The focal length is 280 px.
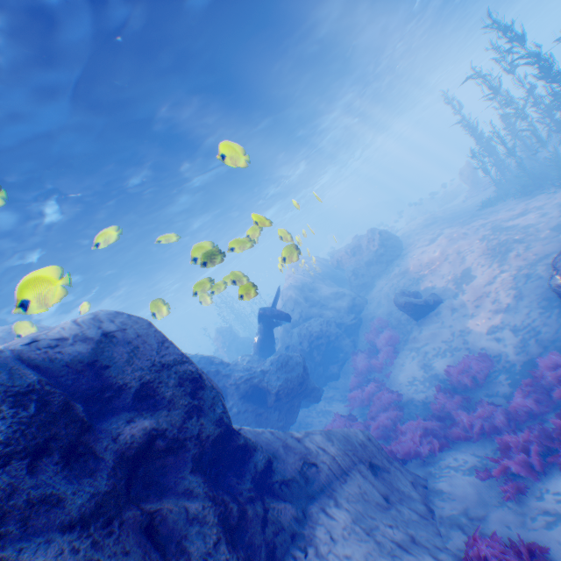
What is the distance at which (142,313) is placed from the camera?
1561 inches

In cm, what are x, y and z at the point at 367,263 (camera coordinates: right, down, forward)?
(652, -128, 2098)

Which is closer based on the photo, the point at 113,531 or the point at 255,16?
the point at 113,531

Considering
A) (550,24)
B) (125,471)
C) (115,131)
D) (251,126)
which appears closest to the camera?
(125,471)

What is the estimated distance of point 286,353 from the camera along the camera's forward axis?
41.6 feet

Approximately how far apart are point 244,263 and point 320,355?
50.0 m

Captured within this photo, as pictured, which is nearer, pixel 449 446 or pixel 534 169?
pixel 449 446

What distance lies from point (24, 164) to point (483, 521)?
15353mm

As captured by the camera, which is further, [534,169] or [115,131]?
[534,169]

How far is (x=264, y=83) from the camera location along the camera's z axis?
13.6 m

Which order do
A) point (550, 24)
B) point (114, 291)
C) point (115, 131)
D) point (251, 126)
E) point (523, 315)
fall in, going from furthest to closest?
point (550, 24)
point (114, 291)
point (251, 126)
point (115, 131)
point (523, 315)

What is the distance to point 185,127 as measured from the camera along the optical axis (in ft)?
41.5

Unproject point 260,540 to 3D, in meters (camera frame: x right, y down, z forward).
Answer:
(-0.32, 4.25, 4.59)

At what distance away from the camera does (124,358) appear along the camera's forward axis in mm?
4668

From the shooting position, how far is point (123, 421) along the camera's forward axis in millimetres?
4215

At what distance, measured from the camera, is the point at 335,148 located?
3186 cm

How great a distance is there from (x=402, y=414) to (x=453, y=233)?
10670 mm

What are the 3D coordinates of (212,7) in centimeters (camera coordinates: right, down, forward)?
(-212, -853, 877)

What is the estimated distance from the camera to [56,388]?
357 centimetres

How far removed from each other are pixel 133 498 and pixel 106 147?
38.1ft

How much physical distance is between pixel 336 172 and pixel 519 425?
138 ft

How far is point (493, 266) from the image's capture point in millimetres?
11914

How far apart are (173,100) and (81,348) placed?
10.4m
